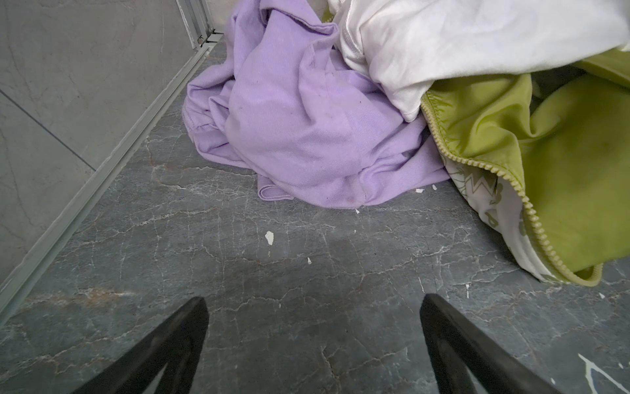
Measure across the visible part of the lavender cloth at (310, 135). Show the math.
Physical size ≈ 18.4 cm
Edge pixels: (227, 45), (374, 204)
Apparent size = √((374 - 227)² + (204 - 45)²) = 217 px
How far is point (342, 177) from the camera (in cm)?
17.4
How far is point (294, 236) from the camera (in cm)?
16.8
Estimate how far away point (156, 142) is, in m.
0.22
